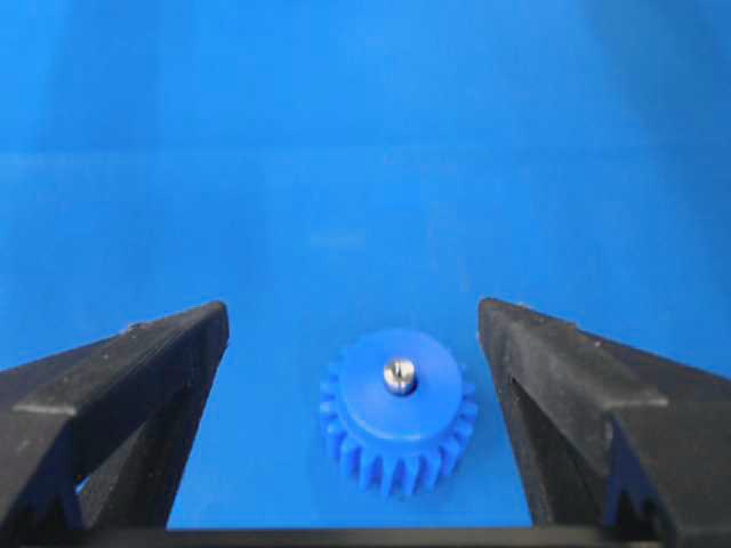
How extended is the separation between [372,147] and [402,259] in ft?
0.260

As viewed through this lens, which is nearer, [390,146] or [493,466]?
[493,466]

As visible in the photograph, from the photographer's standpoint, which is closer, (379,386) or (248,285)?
(379,386)

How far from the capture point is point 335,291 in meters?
0.357

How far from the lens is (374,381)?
28.4 centimetres

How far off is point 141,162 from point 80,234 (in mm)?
55

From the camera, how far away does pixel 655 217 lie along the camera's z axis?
38.4 centimetres

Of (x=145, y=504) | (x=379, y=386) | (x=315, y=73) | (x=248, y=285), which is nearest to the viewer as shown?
(x=145, y=504)

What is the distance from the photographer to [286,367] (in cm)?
33.4

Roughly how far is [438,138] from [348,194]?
65mm

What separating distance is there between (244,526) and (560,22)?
0.369m

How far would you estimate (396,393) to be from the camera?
27.9 cm

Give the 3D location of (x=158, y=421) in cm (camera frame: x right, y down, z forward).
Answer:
(-3.5, 2.4, 12.8)

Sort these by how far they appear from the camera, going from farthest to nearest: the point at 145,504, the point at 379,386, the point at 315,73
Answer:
1. the point at 315,73
2. the point at 379,386
3. the point at 145,504

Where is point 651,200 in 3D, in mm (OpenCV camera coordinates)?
(153, -44, 391)

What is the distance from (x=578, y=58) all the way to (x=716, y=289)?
0.178 m

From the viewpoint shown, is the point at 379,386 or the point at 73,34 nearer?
the point at 379,386

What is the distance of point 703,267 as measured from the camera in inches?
14.40

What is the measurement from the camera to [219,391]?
0.327 metres

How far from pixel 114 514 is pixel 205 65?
385mm

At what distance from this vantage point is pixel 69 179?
0.401 metres

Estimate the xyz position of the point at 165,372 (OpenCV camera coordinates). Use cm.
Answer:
(-3.1, 1.4, 11.6)

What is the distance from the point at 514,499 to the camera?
0.300m
